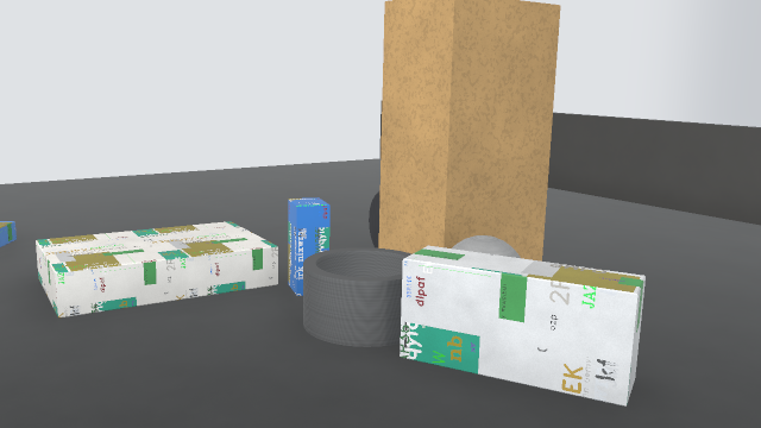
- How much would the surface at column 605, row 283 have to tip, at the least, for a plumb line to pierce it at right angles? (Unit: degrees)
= 1
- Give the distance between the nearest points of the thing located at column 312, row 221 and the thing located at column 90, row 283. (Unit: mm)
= 9
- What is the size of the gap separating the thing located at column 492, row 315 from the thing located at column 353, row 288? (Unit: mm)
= 4
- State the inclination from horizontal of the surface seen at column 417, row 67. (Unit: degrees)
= 90
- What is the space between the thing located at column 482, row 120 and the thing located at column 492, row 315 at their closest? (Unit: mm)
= 72
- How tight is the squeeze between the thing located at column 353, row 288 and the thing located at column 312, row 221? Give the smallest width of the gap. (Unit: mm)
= 30
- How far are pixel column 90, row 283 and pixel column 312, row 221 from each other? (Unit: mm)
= 179
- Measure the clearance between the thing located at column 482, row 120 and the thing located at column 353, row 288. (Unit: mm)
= 29
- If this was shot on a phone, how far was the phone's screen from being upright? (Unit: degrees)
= 11
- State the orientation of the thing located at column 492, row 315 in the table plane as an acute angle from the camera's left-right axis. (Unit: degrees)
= 26
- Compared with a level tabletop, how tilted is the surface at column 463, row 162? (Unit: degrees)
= 90
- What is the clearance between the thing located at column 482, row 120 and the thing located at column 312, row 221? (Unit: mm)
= 56
